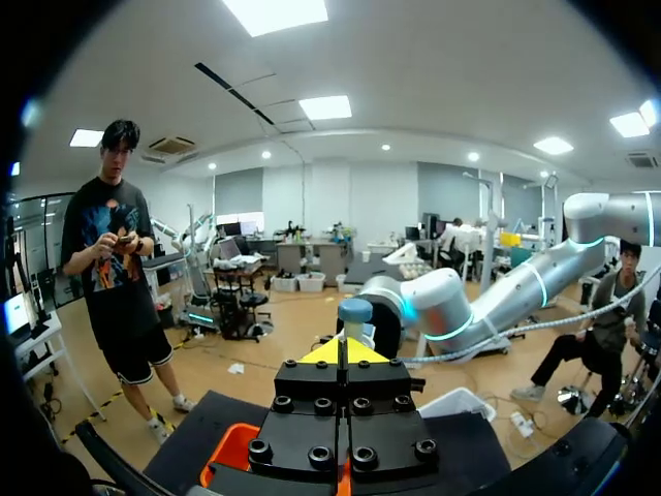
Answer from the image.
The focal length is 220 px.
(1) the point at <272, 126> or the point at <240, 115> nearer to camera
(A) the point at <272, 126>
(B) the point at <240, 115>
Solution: (B) the point at <240, 115>
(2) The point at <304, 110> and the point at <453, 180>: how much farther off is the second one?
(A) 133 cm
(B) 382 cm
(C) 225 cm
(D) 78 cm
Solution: (C) 225 cm
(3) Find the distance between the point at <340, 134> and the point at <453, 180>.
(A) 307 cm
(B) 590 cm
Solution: (A) 307 cm
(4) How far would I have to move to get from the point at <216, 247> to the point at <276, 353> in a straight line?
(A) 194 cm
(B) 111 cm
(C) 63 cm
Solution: (A) 194 cm
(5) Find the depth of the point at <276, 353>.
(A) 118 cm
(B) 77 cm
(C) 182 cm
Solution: (C) 182 cm
